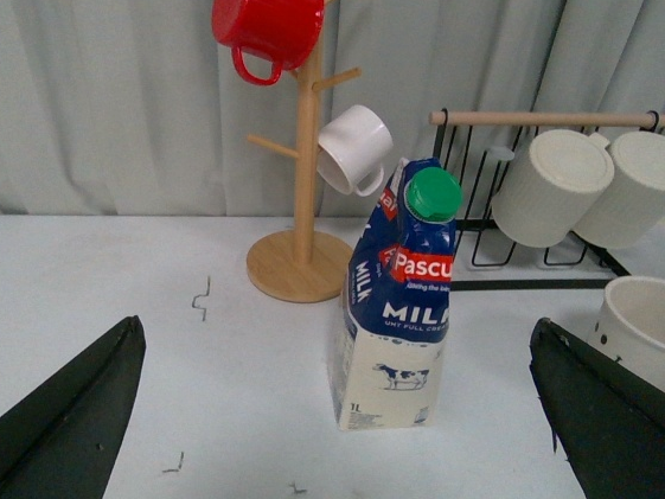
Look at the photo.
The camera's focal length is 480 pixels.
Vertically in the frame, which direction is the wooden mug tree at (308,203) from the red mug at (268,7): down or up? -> down
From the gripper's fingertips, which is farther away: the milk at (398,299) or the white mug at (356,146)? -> the white mug
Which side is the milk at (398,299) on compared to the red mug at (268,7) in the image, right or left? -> right
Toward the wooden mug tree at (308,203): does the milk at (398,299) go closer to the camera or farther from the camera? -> farther
